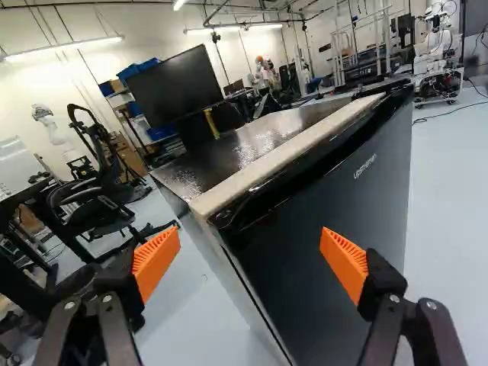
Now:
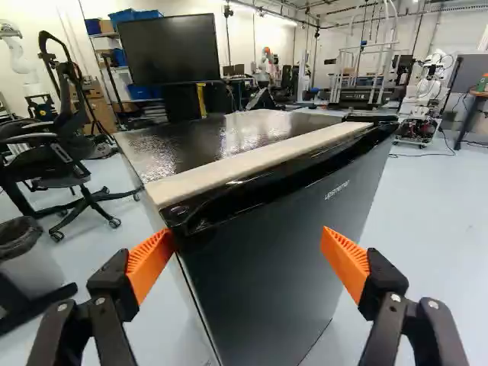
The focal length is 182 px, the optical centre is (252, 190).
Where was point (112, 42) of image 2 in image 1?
[125, 97]
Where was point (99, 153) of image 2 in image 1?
[137, 195]
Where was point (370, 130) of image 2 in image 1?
[383, 99]
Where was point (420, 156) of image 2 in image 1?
[452, 113]
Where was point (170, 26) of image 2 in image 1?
[169, 67]
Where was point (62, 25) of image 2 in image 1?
[81, 94]
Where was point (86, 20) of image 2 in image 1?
[100, 85]
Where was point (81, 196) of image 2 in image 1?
[131, 235]
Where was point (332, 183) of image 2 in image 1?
[357, 161]
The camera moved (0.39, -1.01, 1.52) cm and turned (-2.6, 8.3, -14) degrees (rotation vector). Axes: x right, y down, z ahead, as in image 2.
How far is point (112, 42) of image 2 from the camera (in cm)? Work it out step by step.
Same point in image 1: (125, 97)
Lens distortion: too large to triangulate
Estimated depth ~ 288.1 cm
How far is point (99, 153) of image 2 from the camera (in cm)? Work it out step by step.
Same point in image 1: (137, 195)
Lens distortion: small
Corrected for the turn = (137, 195) rotated by (2.6, -8.3, 14) degrees = (99, 152)
Shift in y = 152 - 153 = -1 px, too small to triangulate
Estimated depth ~ 270.2 cm
